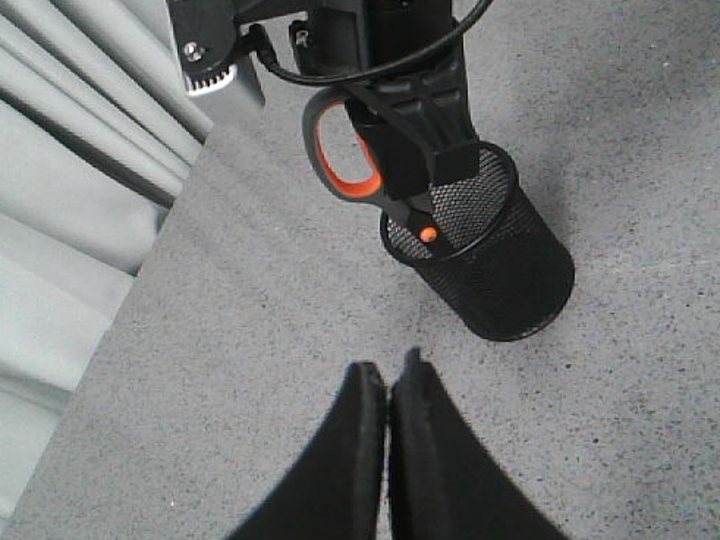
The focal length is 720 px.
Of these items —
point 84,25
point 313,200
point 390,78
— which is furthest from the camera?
point 84,25

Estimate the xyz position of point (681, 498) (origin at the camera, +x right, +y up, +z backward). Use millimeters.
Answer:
(152, -107, -349)

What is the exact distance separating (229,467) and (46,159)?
392mm

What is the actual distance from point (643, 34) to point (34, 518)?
2.049 ft

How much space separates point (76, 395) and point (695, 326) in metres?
0.551

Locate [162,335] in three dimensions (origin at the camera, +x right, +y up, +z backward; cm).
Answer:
(-18.1, -5.9, -68.1)

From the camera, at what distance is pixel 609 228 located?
45.6 centimetres

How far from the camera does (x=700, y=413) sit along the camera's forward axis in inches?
14.31

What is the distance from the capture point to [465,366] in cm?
46.3

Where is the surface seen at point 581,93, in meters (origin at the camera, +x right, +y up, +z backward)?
(0.169, 0.135, -0.538)

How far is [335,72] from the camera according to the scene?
11.40 inches

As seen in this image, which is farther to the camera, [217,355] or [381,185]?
[217,355]

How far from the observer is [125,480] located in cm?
59.4

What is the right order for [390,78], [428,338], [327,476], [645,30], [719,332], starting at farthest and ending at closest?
1. [645,30]
2. [428,338]
3. [719,332]
4. [390,78]
5. [327,476]

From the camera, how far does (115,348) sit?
71.3cm

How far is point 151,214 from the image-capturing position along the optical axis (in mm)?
839

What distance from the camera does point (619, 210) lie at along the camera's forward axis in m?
0.457

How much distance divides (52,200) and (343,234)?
0.326 m

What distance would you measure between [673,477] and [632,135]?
235mm

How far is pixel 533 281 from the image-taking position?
0.419 meters

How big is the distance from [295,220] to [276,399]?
183 millimetres

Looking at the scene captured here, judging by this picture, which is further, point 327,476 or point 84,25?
point 84,25

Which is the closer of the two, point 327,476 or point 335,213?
point 327,476
